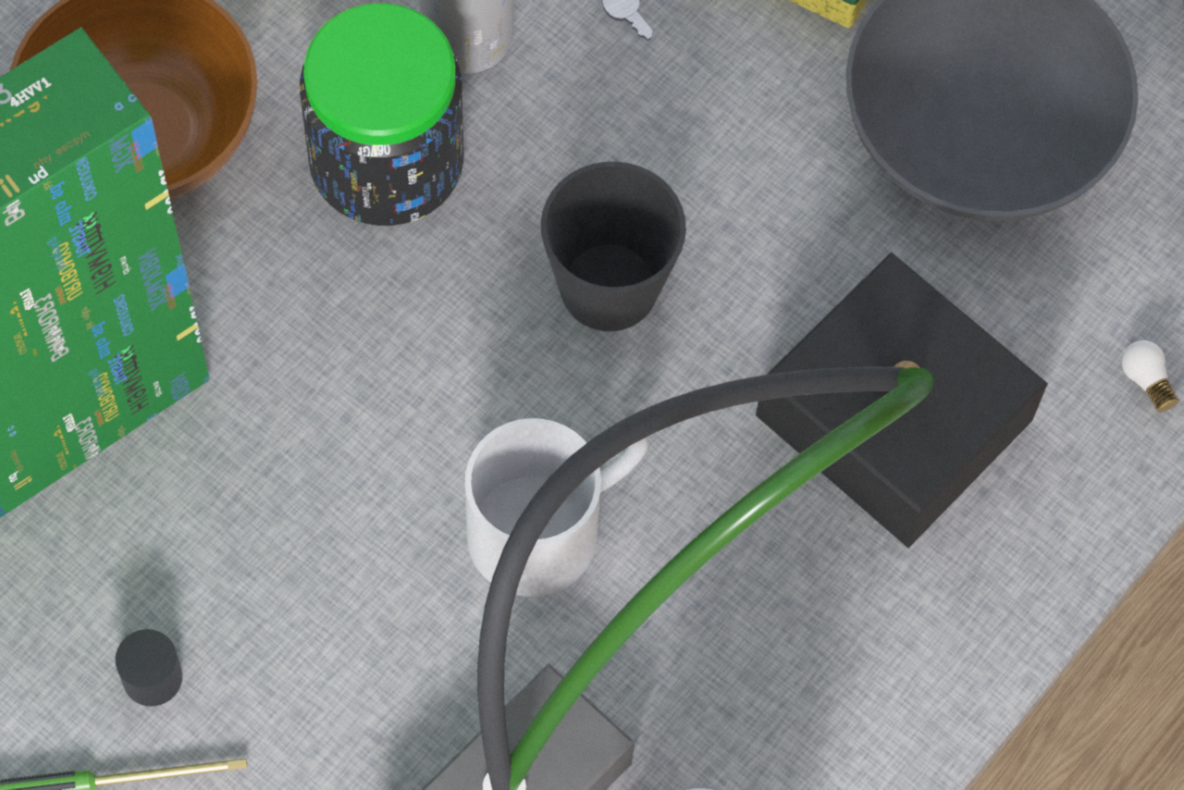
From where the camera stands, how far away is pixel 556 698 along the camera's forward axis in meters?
1.48

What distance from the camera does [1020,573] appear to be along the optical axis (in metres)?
1.66

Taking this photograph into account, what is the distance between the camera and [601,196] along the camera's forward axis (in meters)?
1.68

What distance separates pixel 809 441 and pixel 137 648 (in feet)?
1.22

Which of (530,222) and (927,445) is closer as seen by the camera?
(927,445)

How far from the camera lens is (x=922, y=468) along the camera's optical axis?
1.62 meters

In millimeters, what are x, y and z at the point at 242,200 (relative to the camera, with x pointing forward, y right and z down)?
(1732, -196, -109)

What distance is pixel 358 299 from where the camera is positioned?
1.71m

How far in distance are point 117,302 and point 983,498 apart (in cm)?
48.0

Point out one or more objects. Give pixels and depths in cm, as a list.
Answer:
- cylinder (149,667): 159.0 cm
- cup (611,241): 172.1 cm

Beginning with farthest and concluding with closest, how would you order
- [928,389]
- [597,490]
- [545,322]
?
[545,322], [597,490], [928,389]

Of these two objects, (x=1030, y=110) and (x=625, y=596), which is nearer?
(x=625, y=596)

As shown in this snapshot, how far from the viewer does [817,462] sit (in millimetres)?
1365

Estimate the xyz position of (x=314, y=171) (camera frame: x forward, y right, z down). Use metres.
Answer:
(1.710, -0.153, -0.124)

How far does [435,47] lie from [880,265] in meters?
0.27

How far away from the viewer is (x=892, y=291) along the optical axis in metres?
1.66

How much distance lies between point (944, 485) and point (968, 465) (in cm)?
1.9

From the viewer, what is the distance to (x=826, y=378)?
158.8 cm
